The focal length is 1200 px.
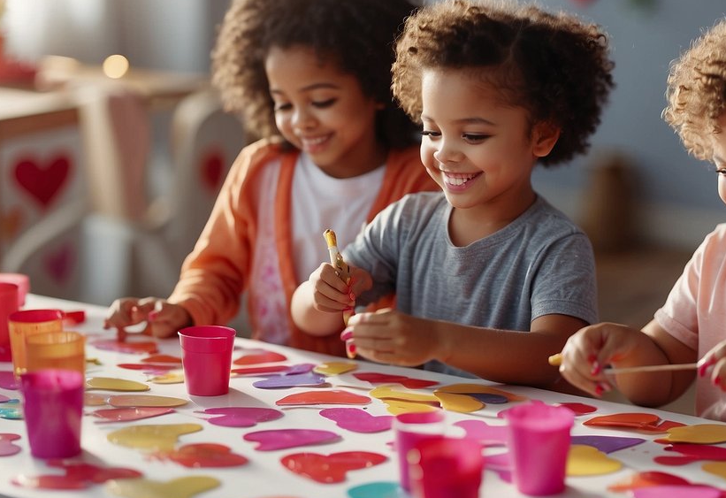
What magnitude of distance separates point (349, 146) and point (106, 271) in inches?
59.2

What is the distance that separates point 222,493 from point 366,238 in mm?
707

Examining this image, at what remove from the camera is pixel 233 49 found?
2.01 metres

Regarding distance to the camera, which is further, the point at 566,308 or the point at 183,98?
the point at 183,98

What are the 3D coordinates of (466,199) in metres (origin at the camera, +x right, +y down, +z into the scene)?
(0.13, -0.06, 1.55)

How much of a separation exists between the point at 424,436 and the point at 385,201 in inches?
33.5

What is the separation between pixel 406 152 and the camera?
75.8 inches

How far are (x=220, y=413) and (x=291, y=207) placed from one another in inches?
26.7

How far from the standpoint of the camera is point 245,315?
3.46 m

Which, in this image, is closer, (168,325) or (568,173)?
(168,325)

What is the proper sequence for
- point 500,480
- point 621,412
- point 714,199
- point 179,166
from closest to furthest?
point 500,480, point 621,412, point 179,166, point 714,199

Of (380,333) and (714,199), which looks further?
(714,199)

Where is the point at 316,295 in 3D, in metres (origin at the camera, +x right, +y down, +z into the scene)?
(-0.06, 0.06, 1.52)

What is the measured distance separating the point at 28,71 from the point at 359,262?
2221mm

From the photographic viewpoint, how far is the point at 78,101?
3376mm

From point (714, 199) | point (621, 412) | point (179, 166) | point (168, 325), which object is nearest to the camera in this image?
point (621, 412)

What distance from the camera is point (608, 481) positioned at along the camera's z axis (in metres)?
1.11

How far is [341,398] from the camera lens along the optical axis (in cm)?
136

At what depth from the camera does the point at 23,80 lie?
3612 mm

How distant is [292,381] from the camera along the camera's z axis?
143 cm

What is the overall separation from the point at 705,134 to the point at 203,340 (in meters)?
0.64

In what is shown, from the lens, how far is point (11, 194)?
3.60 metres

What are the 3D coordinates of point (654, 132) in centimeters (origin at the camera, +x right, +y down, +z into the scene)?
(116, -47, 474)
